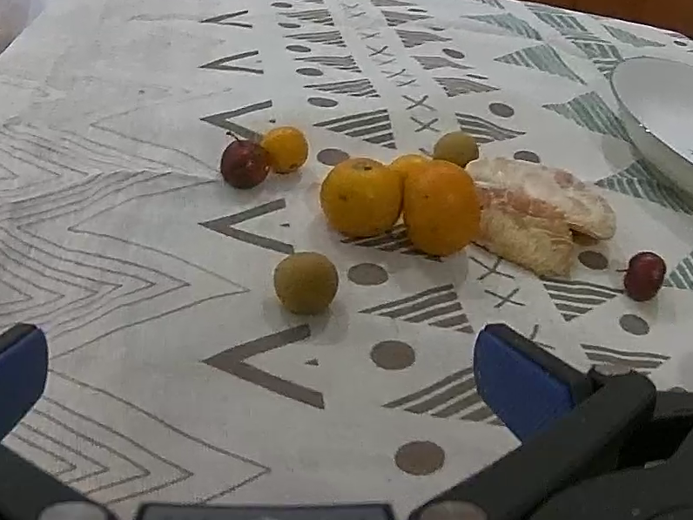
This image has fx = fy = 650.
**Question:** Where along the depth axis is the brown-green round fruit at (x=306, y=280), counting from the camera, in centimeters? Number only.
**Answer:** 25.6

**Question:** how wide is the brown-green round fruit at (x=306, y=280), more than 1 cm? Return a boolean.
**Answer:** true

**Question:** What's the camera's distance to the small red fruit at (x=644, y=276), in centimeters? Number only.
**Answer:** 27.4

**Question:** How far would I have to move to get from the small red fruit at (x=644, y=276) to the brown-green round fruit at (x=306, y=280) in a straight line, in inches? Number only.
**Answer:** 6.7

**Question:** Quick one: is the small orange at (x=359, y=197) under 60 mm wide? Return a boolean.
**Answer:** true

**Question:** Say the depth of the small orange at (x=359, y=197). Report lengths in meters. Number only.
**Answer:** 0.293

